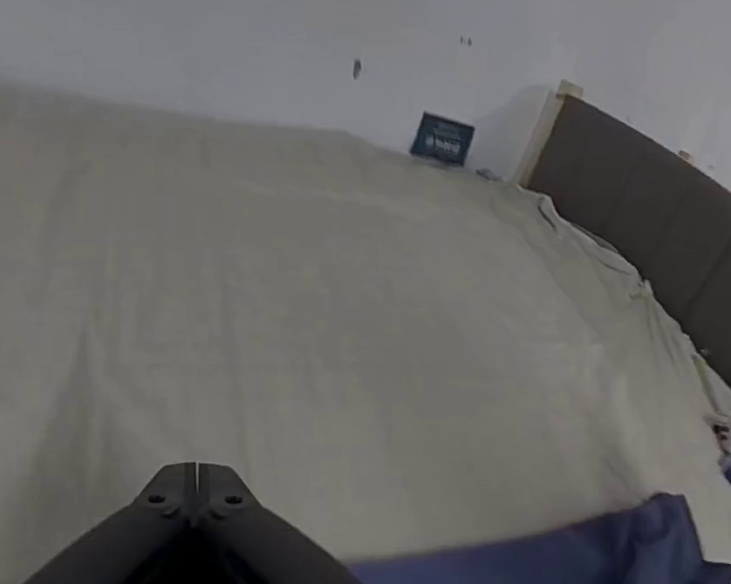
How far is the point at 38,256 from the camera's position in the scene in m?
0.420

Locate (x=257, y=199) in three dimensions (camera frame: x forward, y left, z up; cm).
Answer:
(72.2, 15.9, 14.0)

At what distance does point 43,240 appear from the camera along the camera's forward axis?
44.2 cm

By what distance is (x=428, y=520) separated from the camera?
39.5 cm

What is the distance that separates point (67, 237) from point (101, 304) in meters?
0.118

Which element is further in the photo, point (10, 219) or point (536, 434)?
point (536, 434)

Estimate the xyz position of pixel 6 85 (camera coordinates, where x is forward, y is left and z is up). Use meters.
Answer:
(0.836, 0.783, 0.476)

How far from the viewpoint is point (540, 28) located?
1241mm

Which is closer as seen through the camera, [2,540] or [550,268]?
[2,540]

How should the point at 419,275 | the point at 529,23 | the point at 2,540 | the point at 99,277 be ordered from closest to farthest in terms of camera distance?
1. the point at 2,540
2. the point at 99,277
3. the point at 419,275
4. the point at 529,23

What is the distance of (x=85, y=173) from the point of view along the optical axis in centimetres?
58.9

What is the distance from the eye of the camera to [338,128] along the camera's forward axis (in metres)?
1.217

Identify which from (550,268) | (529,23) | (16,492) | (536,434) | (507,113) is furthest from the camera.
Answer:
(507,113)

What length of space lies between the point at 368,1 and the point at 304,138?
0.374 m

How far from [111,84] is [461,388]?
96.3cm

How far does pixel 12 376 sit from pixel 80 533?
14.2 cm

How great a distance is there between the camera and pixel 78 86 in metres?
0.911

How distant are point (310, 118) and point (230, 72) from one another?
9.12 inches

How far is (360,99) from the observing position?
1.191 meters

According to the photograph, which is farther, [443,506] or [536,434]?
[536,434]

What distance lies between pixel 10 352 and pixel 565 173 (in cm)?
130.1

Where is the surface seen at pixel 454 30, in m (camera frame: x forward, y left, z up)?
(1.166, -0.267, 0.648)

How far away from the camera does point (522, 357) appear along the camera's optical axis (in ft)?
2.133
